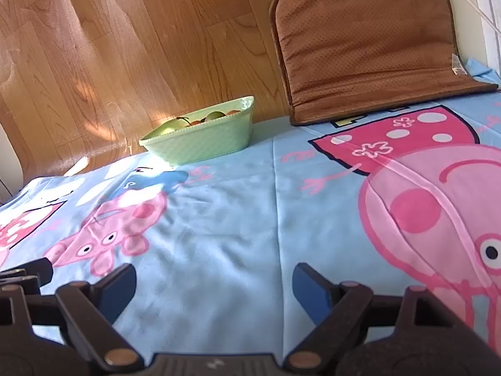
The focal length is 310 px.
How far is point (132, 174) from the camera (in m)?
0.471
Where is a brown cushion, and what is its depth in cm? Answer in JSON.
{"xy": [362, 43], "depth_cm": 46.7}
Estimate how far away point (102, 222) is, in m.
0.358
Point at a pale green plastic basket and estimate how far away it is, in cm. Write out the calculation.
Position in the image: (204, 140)
Edges: (148, 150), (251, 121)
Apparent span = √((251 - 148)² + (150 - 121)²) = 107 px
Physical span ≈ 15.3 cm
Distance = focal length × physical span / apparent span = 310 × 15.3 / 107 = 44.3 cm
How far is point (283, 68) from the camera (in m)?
0.528
